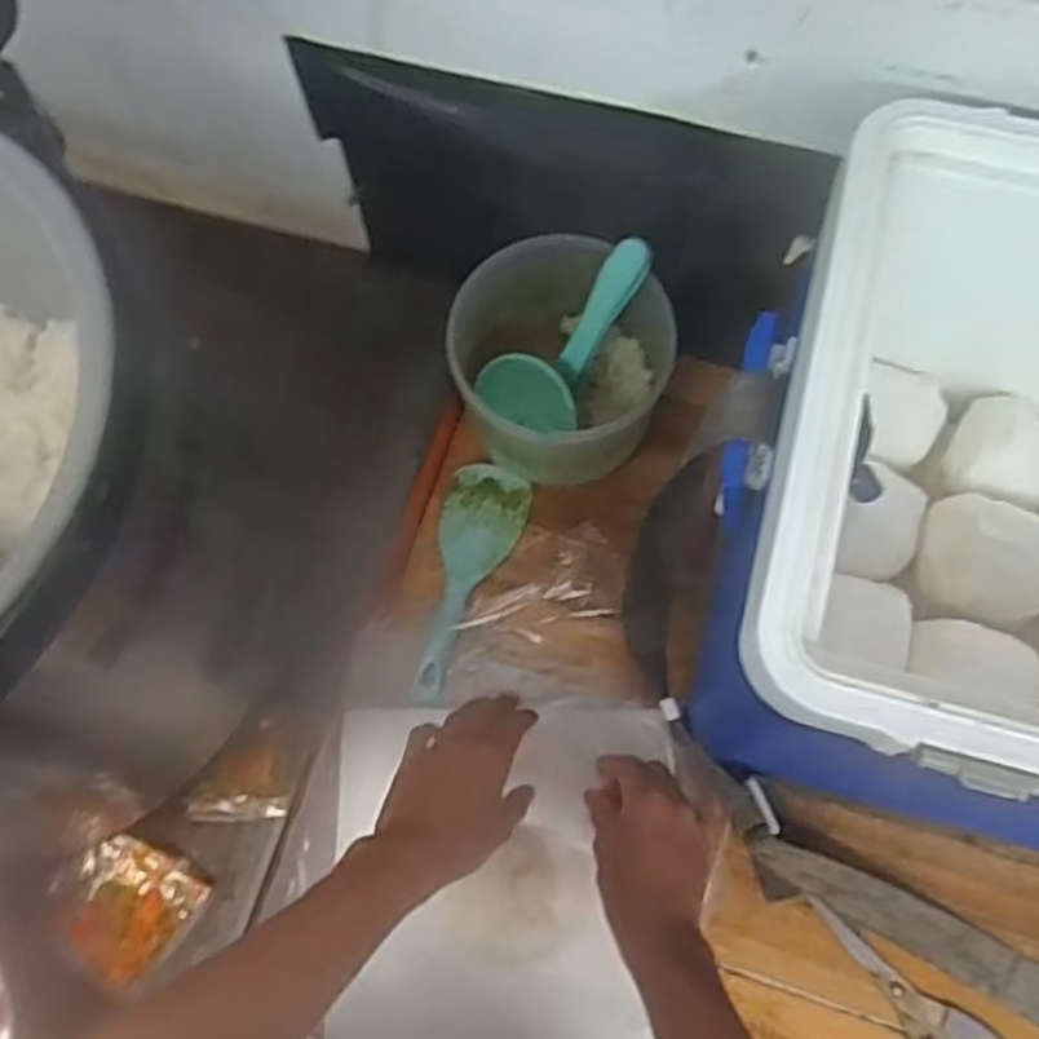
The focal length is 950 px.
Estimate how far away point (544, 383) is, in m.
0.719
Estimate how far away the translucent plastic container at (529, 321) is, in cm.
72.6
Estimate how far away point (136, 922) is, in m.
0.626
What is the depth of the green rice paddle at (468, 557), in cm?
74.8
